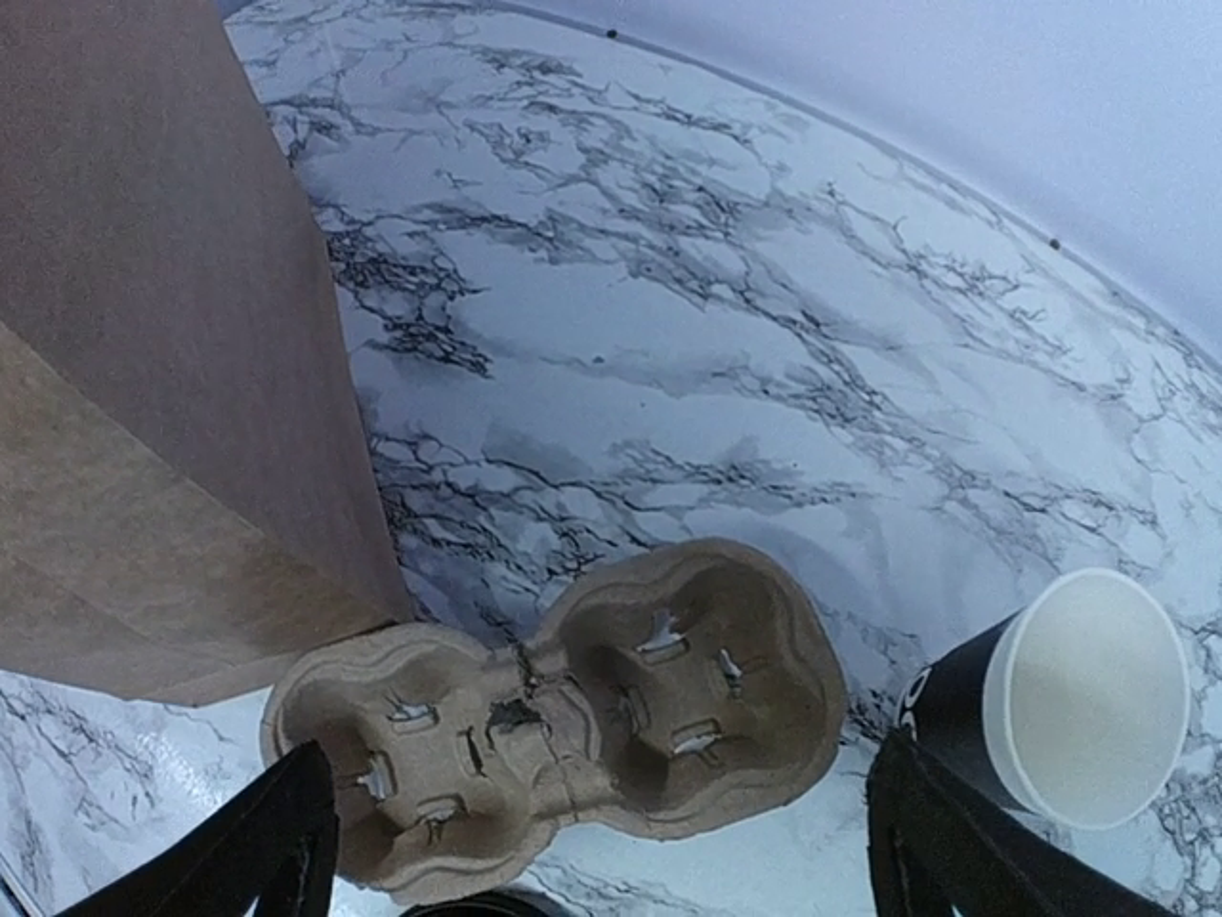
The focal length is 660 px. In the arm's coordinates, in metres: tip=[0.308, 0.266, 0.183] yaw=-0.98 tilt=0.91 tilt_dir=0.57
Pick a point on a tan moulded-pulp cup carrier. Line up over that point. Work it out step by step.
Tan moulded-pulp cup carrier: at (673, 702)
Where the gripper would land: (590, 771)
Error right in the picture ~ 0.035 m
Error up in the picture ~ 0.027 m
Picture right, in the arm's axes = (cos(yaw), sin(yaw)) = (cos(-0.98), sin(-0.98)) = (0.557, -0.830)
Picture up, in the arm's axes = (-sin(yaw), cos(yaw)) = (0.830, 0.557)
Move = error right * picture right + error up * picture up = 0.035 * (0.557, -0.830) + 0.027 * (0.830, 0.557) = (0.042, -0.014) m
Target = tip + move = (0.308, 0.266) + (0.042, -0.014) = (0.350, 0.252) m
Distance to move = sqrt(0.042**2 + (-0.014)**2) = 0.044 m
Already lined up (within 0.02 m)? 0.044 >= 0.02, so no
